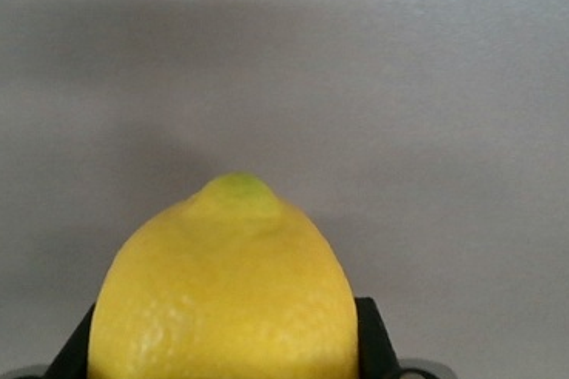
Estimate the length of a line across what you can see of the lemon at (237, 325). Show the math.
Actual span ~ 5.5 cm
Endpoints: (91, 325), (355, 325)
Apparent span = 355 - 91 = 264 px
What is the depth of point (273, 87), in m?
0.20
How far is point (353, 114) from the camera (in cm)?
20.6
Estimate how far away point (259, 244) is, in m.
0.13
